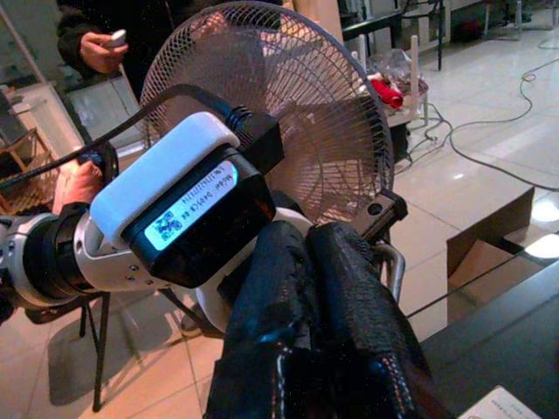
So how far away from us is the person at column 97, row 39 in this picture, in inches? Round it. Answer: The camera is 31 in from the person at column 97, row 39.
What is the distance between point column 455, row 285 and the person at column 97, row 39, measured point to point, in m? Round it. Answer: It comes to 0.99 m.
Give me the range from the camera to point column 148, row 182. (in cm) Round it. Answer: It's about 9 cm away.
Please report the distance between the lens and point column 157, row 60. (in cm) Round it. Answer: 43 cm, roughly.
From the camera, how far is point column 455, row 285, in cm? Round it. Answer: About 82 cm.
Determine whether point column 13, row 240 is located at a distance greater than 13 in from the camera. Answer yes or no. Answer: No
